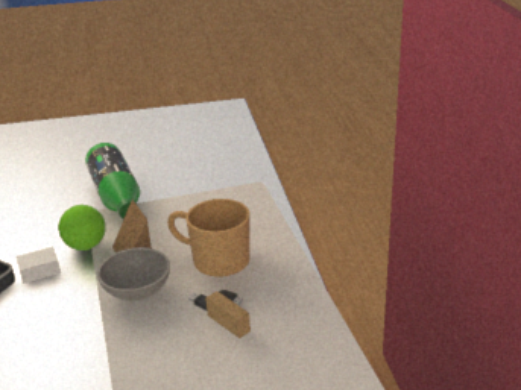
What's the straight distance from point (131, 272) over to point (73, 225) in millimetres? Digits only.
111
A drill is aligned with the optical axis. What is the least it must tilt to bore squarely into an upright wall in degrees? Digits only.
31
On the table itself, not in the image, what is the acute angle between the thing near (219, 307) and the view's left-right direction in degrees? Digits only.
47
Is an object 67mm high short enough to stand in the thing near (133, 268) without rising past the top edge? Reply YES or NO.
NO.
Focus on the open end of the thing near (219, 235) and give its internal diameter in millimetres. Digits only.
80
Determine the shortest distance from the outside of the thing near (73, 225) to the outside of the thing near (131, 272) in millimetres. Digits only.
65
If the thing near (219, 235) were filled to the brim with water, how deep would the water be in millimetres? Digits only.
72
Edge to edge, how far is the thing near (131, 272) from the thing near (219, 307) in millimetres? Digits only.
65
